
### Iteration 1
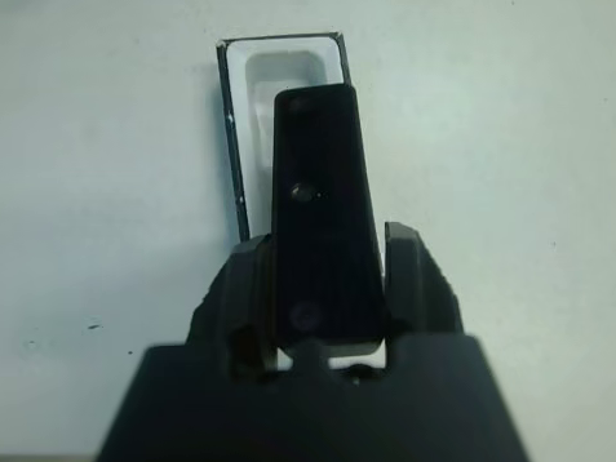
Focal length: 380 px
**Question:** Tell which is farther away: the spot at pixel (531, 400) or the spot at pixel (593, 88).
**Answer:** The spot at pixel (593, 88).

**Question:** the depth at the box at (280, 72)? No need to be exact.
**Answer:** Its depth is about 16 centimetres.


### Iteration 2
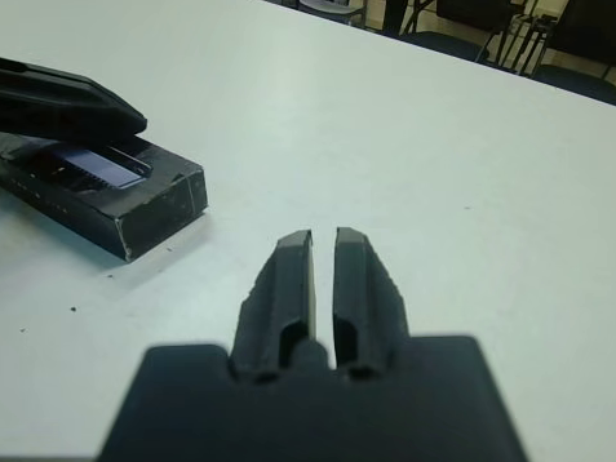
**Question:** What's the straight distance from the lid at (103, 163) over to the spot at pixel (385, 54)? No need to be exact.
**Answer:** About 45 centimetres, straight-line.

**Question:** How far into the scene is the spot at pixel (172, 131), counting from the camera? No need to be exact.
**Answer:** Roughly 29 centimetres from the viewpoint.

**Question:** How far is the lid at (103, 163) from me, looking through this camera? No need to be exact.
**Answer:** 20 centimetres.


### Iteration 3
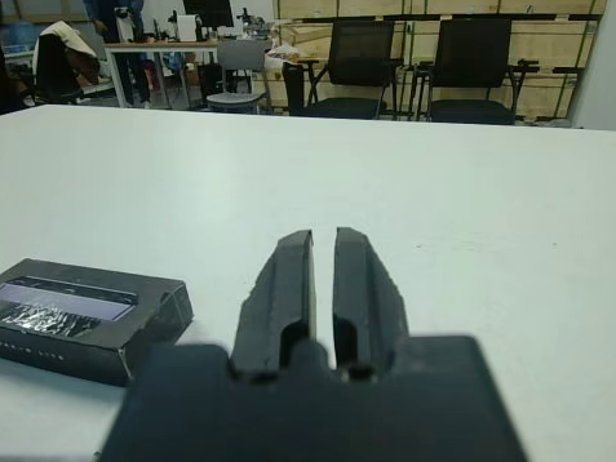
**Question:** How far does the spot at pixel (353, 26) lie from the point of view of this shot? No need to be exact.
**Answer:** Roughly 253 centimetres.

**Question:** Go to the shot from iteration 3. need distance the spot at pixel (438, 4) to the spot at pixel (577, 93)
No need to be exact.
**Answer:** 103 centimetres

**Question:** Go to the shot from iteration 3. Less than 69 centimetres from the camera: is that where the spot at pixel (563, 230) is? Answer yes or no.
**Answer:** Yes.

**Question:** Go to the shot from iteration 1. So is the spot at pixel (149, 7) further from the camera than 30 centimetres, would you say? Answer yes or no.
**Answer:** No.

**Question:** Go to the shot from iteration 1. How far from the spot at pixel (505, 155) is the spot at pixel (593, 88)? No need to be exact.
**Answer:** ~6 centimetres

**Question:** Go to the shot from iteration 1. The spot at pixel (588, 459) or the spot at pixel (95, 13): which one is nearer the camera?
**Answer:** The spot at pixel (588, 459) is closer to the camera.

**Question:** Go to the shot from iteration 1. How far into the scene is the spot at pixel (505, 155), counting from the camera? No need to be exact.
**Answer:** Depth: 18 centimetres.

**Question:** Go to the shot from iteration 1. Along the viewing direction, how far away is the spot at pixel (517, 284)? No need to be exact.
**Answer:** Somewhere near 16 centimetres.

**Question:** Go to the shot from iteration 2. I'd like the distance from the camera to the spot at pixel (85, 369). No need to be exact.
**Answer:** Approximately 14 centimetres.

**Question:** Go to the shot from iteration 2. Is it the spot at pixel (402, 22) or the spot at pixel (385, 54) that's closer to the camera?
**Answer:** It looks like the spot at pixel (385, 54) is nearer.

